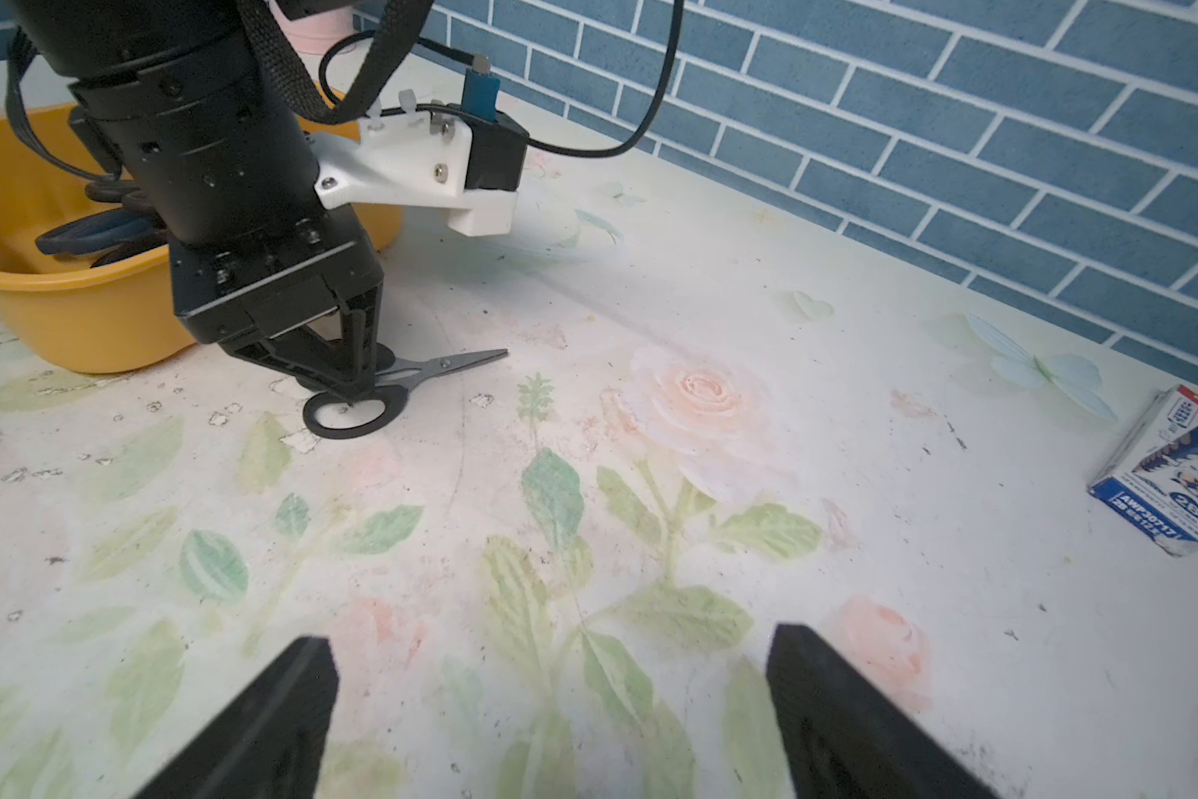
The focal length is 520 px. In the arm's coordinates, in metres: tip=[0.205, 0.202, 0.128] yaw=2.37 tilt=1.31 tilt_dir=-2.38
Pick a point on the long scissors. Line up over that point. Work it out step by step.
Long scissors: at (400, 375)
Spot straight below the gripper: (490, 798)
Offset right in the image ≈ -0.065 m
Offset up in the image ≈ 0.175 m
Image right, in the arm's axes = (cos(yaw), sin(yaw)) = (cos(2.37), sin(2.37)) = (-0.717, 0.697)
Image up, in the arm's axes = (-sin(yaw), cos(yaw)) = (-0.697, -0.717)
Move = offset right · image right + offset up · image up = -0.065 · (-0.717, 0.697) + 0.175 · (-0.697, -0.717) = (-0.075, -0.171) m
Goal = tip + move = (0.205, 0.202) + (-0.075, -0.171) = (0.130, 0.031) m
Length of the move = √((-0.075)² + (-0.171)²) = 0.187 m
Lined up to begin with (within 0.02 m)? 0.187 ≥ 0.02, so no
